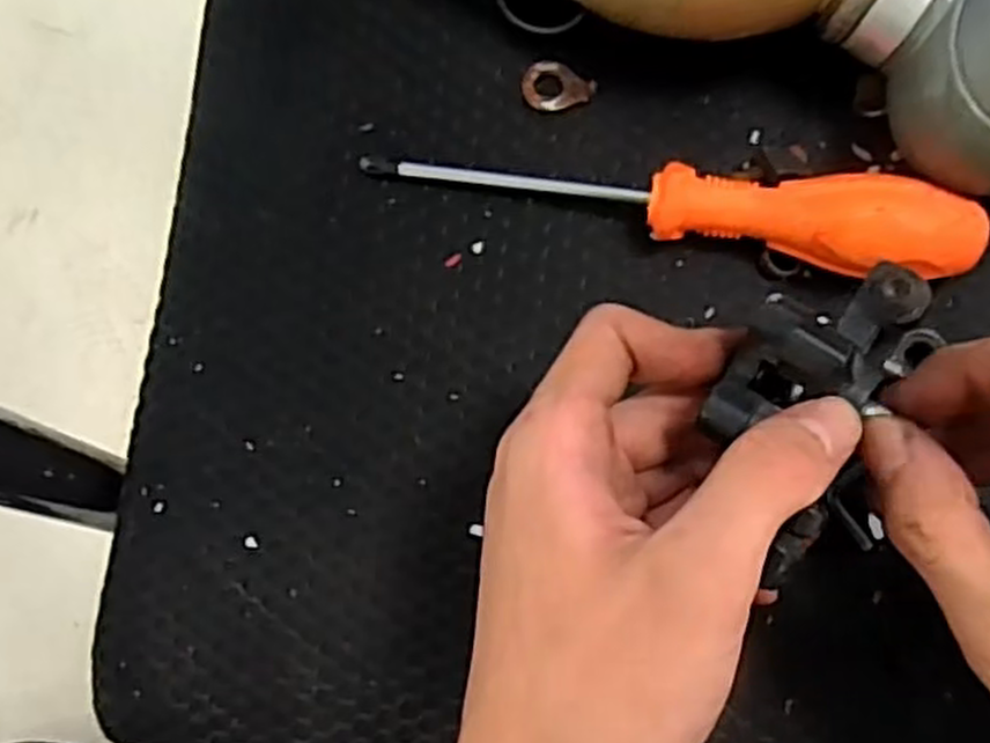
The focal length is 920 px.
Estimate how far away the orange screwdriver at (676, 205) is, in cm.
30.0
